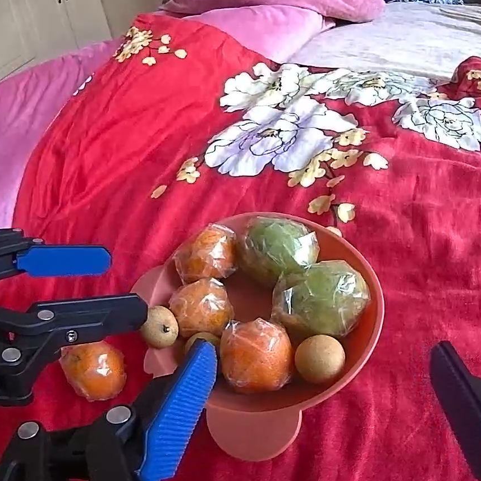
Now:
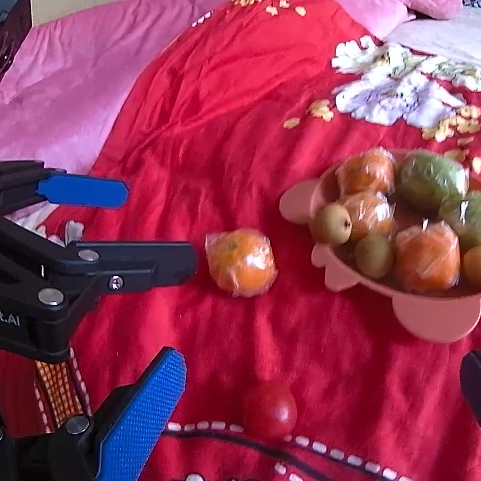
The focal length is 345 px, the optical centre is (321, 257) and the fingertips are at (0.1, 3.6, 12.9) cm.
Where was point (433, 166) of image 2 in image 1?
[265, 239]
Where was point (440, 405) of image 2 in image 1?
out of view
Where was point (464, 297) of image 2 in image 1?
[282, 408]
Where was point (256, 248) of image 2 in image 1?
[95, 359]
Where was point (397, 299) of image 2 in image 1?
[210, 413]
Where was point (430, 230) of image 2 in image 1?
[240, 333]
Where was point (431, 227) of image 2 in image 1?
[243, 328]
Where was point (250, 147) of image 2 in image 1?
[116, 228]
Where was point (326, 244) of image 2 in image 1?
[155, 348]
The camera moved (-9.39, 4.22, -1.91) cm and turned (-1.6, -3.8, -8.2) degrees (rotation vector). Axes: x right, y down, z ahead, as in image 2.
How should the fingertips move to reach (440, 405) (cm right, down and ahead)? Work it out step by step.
Match in image 1: out of view, so can't triangulate
Depth ≈ 15.0 cm
Right of the camera ≈ 5.8 cm
Down from the camera ≈ 7.2 cm
From the fingertips = (right, down, depth) - fingertips = (5.8, 7.2, 15.0) - (0.1, 3.6, 12.9) = (5.7, 3.6, 2.1) cm
Would the fingertips close on that exact spot? no
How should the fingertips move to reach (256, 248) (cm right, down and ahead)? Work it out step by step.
Match in image 1: (95, 359)
Lens distortion: too large to triangulate
Depth ≈ 19.8 cm
Right of the camera = (x - centre x) × depth / focal length = (256 - 321) × 19.8 / 345 = -3.7 cm
Down from the camera = (y - centre y) × depth / focal length = (248 - 257) × 19.8 / 345 = -0.5 cm
From the fingertips = (right, down, depth) - fingertips = (-3.7, -0.5, 19.8) - (0.1, 3.6, 12.9) = (-3.8, -4.1, 6.9) cm
Would the fingertips close on that exact spot? no
